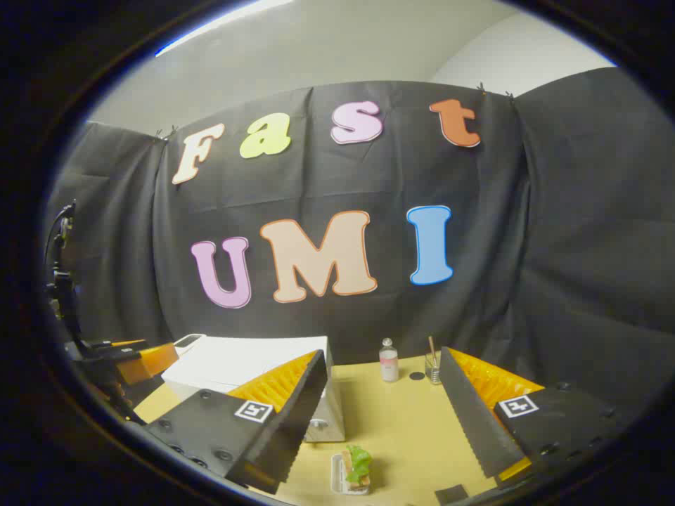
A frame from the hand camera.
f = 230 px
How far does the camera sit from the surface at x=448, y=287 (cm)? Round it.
71cm.
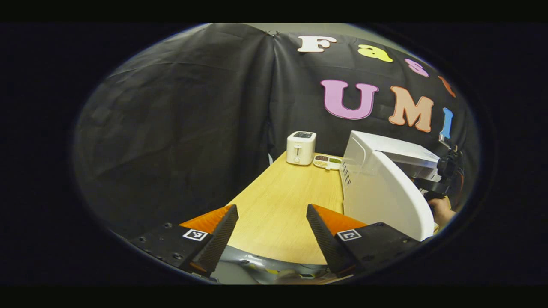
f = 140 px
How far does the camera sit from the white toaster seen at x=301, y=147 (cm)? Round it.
60cm.
